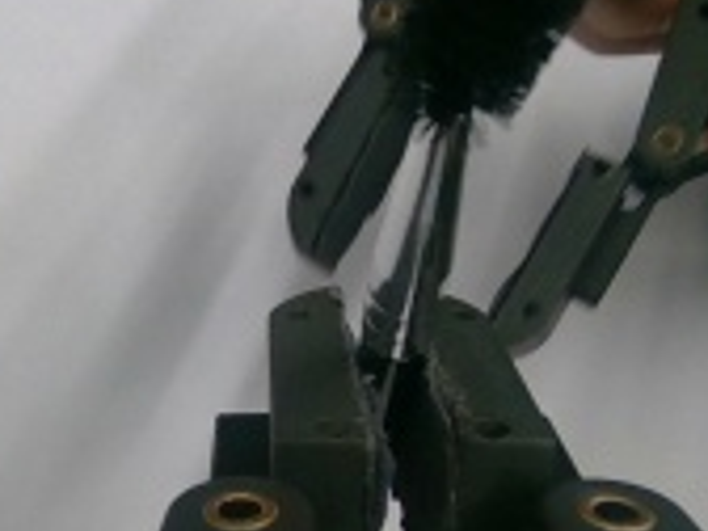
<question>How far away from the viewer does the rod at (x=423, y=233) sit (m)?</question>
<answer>0.094 m</answer>
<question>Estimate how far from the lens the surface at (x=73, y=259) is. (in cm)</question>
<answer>27.1 cm</answer>
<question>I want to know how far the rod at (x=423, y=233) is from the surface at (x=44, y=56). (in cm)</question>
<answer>26.5 cm</answer>
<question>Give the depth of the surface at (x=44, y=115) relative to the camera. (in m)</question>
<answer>0.304 m</answer>
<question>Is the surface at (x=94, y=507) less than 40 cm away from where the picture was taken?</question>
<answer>Yes</answer>
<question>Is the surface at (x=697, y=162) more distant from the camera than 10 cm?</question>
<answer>Yes</answer>
